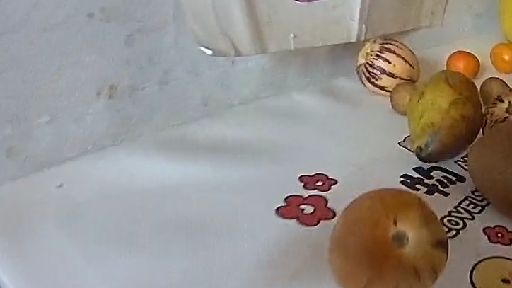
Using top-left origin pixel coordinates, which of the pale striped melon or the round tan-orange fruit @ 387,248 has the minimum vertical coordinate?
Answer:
the pale striped melon
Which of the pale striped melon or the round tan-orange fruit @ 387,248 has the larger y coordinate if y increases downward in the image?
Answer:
the round tan-orange fruit
